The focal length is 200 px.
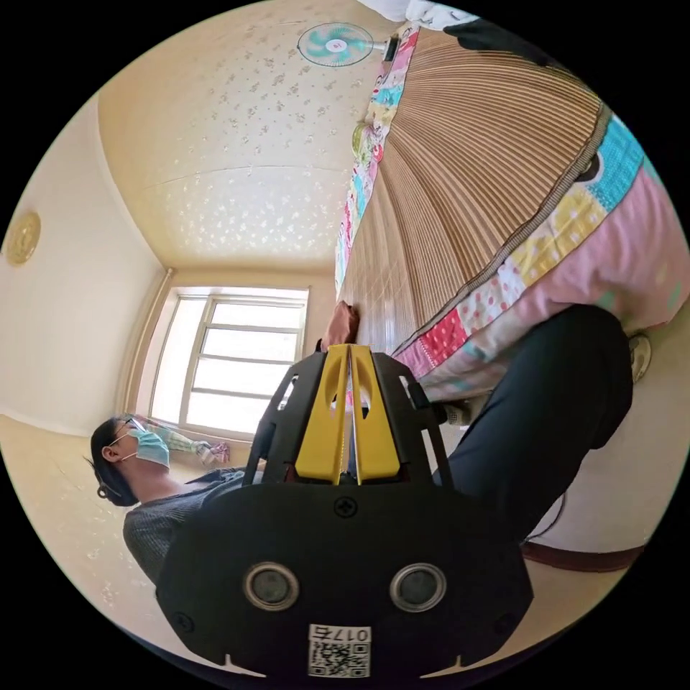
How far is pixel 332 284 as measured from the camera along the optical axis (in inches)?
84.46

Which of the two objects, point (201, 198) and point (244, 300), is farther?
point (244, 300)

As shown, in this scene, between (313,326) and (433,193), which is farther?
(313,326)

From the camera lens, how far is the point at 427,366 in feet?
1.109

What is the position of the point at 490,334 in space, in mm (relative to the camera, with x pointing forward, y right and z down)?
(216, 180, -24)

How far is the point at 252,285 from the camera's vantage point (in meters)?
2.035

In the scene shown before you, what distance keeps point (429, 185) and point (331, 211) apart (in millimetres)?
1444

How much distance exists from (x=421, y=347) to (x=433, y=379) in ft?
0.240

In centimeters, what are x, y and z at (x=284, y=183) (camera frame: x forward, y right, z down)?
(117.2, -47.1, -128.4)

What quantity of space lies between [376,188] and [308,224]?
1.152 m

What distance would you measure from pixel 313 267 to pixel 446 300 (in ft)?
6.780

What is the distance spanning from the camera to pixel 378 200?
60.0 cm

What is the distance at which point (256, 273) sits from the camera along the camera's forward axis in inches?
81.81

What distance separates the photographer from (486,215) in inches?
6.98

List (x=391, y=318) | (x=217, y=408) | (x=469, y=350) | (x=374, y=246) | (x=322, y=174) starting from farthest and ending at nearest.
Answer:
(x=217, y=408) > (x=322, y=174) > (x=374, y=246) > (x=391, y=318) > (x=469, y=350)

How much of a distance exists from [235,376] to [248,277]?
110.7 centimetres

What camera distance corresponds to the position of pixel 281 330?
2118mm

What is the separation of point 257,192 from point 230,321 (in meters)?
1.413

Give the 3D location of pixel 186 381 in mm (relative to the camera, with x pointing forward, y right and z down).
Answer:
(1786, -1734, 295)

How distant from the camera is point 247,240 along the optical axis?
5.518 feet

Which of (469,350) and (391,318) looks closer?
(469,350)

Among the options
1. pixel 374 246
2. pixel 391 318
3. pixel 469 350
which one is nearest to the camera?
pixel 469 350

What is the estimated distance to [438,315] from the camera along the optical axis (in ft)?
0.961
